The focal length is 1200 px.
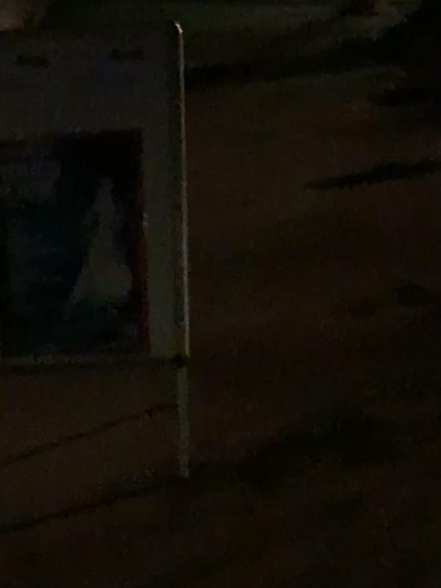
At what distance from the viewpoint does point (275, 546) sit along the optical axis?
9.61 ft

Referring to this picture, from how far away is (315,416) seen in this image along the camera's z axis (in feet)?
12.1

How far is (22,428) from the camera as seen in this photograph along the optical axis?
11.9 ft

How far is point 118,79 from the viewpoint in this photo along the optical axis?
10.5ft

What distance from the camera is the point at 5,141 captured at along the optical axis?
3.18 metres

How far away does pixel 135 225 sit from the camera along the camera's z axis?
319cm

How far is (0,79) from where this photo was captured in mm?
3195

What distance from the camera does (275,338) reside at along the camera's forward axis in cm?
435

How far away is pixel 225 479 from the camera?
130 inches
